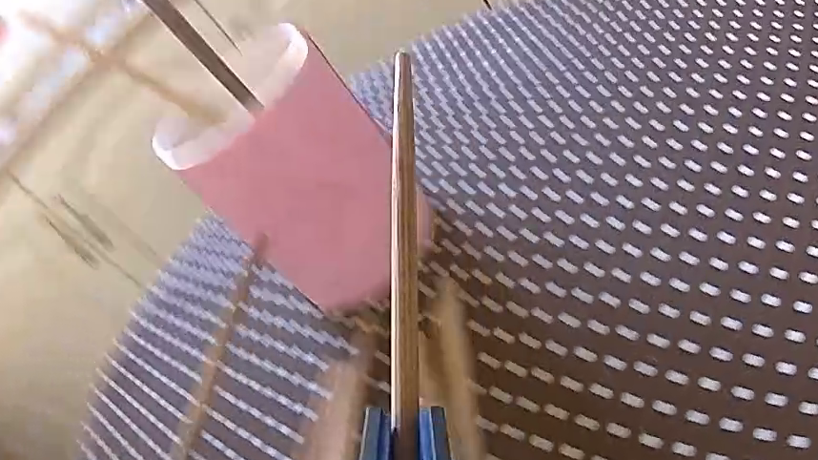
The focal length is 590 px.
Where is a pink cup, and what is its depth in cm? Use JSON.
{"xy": [296, 174], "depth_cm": 21.5}
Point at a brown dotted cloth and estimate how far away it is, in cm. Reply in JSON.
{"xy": [810, 303], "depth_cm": 16.1}
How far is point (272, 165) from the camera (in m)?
0.208
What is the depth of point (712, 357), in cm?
17.1
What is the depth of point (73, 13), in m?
1.202
